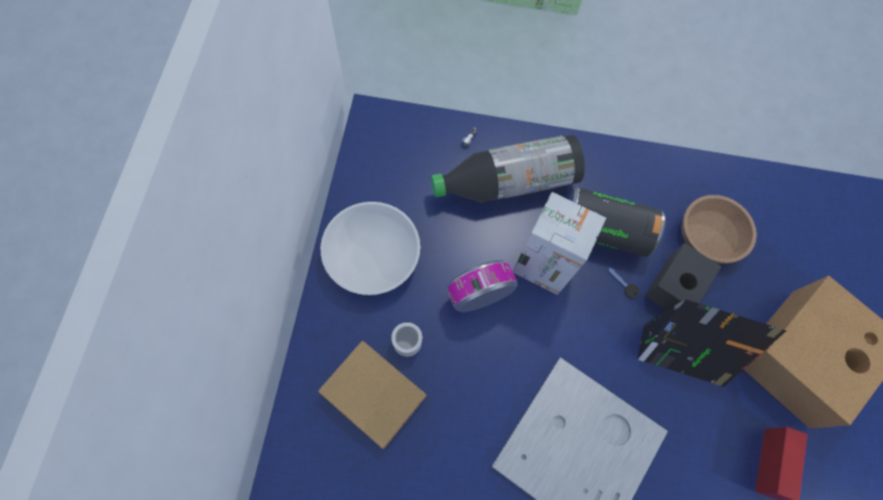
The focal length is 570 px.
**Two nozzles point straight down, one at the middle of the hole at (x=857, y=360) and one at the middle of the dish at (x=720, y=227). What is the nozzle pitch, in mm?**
about 217 millimetres

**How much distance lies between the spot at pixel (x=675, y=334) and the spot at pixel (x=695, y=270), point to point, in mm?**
about 102 millimetres

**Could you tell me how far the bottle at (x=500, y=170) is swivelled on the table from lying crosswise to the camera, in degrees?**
about 13°

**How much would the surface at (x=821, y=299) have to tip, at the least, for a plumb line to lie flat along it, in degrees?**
about 90°

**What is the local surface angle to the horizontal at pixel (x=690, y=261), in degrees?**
about 0°

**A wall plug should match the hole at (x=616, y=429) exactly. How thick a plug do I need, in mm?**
about 37 millimetres

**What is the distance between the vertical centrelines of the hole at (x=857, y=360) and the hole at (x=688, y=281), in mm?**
about 205 millimetres

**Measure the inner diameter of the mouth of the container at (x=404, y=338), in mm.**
about 29 millimetres

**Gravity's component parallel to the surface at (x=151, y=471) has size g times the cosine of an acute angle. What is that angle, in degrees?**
about 0°

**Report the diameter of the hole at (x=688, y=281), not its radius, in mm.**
about 23 millimetres

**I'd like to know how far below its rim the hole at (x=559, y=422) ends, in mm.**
about 7 millimetres

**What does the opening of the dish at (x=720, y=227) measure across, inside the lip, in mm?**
about 90 millimetres

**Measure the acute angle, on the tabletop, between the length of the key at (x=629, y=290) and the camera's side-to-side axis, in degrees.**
about 39°

